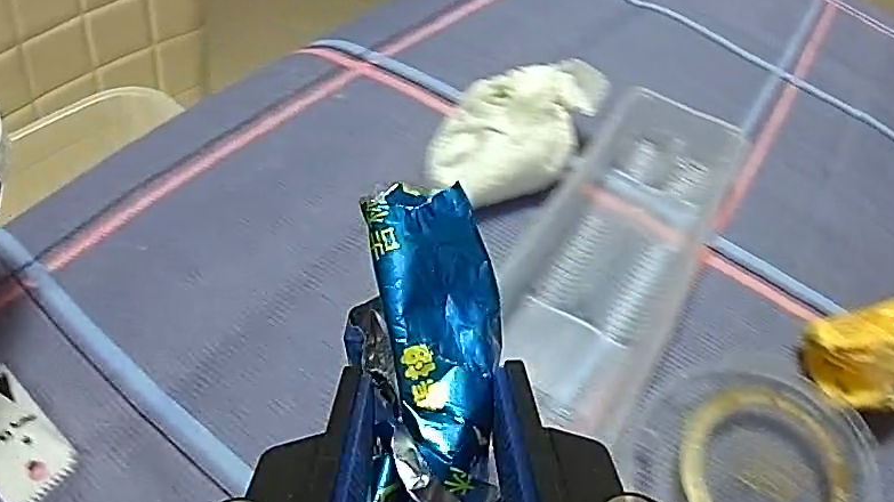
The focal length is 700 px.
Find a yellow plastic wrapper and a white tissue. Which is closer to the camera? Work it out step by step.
Yellow plastic wrapper: at (885, 356), depth ≈ 19.2 cm
White tissue: at (504, 139), depth ≈ 24.5 cm
Compare the depths: 19.2 < 24.5
Answer: yellow plastic wrapper
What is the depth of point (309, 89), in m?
0.291
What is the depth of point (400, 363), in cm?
11.6
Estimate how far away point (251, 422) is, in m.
0.180
